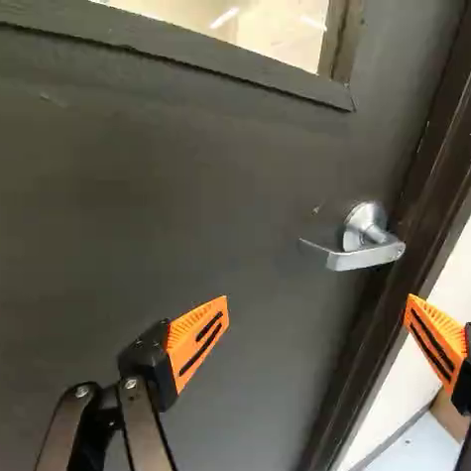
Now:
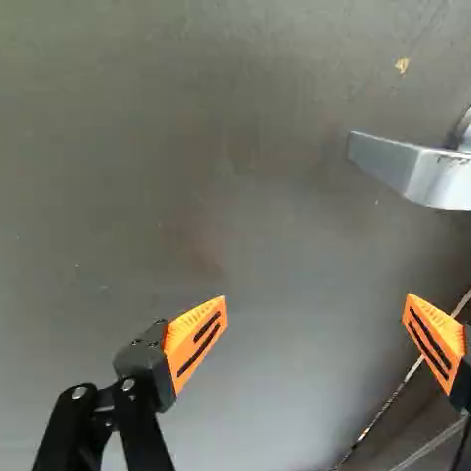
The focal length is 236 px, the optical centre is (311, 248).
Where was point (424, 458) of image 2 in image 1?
[346, 391]
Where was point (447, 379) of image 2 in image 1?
on the gripper
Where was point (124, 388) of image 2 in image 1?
on the gripper
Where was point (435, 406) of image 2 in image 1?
[345, 353]
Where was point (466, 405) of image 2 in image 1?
on the gripper
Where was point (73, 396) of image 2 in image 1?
on the gripper
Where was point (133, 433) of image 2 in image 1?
on the gripper
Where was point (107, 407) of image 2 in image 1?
on the gripper
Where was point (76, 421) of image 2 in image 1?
on the gripper
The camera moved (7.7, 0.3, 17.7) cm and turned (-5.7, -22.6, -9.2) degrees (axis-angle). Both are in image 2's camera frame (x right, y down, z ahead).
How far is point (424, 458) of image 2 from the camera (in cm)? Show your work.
In image 1: (346, 391)
Lens distortion: too large to triangulate
Depth ≈ 32.8 cm
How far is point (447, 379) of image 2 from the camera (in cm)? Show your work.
In image 1: it moves with the camera, so can't triangulate
Depth ≈ 12.6 cm
